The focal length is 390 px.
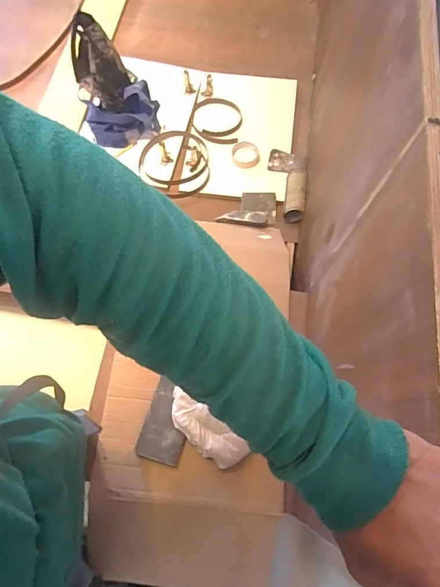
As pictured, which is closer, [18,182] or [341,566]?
[18,182]

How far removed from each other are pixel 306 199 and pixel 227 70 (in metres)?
0.599

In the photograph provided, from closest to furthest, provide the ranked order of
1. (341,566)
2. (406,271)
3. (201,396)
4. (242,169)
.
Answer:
(201,396) < (406,271) < (341,566) < (242,169)

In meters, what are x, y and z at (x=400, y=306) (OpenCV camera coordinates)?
(0.185, 0.013, 0.407)

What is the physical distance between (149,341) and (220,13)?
5.136 ft

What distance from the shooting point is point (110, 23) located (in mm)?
1569

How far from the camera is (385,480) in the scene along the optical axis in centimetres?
23.2

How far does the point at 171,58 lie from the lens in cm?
140.1

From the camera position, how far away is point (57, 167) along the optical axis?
0.583ft

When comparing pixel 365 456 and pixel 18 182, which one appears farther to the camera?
pixel 365 456

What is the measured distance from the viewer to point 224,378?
22.2 centimetres

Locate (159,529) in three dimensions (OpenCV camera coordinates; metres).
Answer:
(-0.110, 0.427, 0.717)

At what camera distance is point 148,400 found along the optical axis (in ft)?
2.574

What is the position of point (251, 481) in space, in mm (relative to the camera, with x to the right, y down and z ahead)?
(58, 342, 719)

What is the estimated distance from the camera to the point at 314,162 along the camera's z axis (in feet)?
3.678

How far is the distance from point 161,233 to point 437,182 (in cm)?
31.9

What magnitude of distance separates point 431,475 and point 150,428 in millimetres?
580

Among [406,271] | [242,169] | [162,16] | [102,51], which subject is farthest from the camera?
[162,16]

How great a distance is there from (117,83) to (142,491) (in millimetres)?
1074

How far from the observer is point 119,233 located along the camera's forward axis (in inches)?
7.36

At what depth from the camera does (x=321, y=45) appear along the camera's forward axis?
4.344 feet

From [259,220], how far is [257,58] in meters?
0.648

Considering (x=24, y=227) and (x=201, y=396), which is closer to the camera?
(x=24, y=227)
